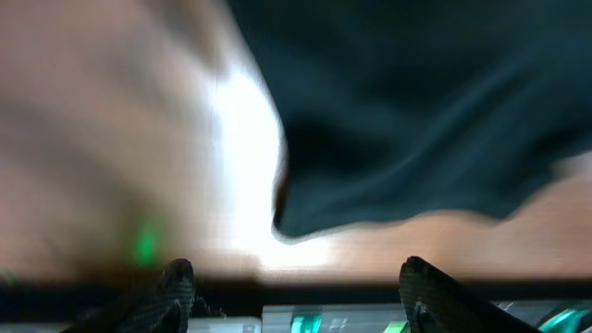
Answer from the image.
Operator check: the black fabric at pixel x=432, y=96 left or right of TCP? I'd say right.
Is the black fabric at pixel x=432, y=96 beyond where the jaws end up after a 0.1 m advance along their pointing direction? No
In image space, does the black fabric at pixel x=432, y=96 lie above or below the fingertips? The black fabric at pixel x=432, y=96 appears above the fingertips in the photo.
